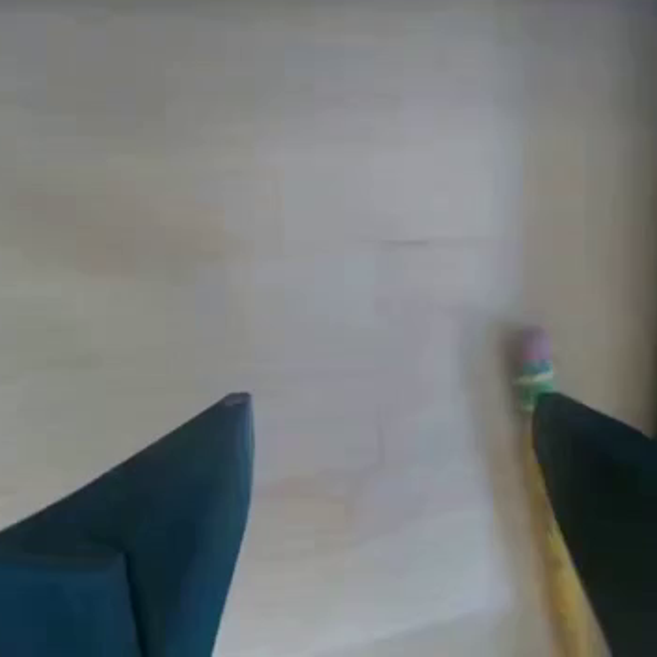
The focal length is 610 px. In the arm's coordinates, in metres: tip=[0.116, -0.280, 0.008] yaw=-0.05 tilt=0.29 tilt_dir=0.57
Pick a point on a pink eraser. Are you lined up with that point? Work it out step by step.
Pink eraser: pixel (535, 347)
Where the gripper would land: (372, 396)
Error right in the image ~ 0.037 m
Error up in the image ~ 0.009 m
Image right, in the arm's axes = (cos(yaw), sin(yaw)) = (cos(-0.05), sin(-0.05)) = (0.999, -0.050)
Image up, in the arm's axes = (-sin(yaw), cos(yaw)) = (0.050, 0.999)
Move = error right * image right + error up * image up = 0.037 * (0.999, -0.050) + 0.009 * (0.050, 0.999) = (0.037, 0.007) m
Target = tip + move = (0.116, -0.280) + (0.037, 0.007) = (0.153, -0.273) m
Length of the move = sqrt(0.037**2 + 0.007**2) = 0.038 m
Lined up (within 0.02 m)? 0.038 >= 0.02, so no
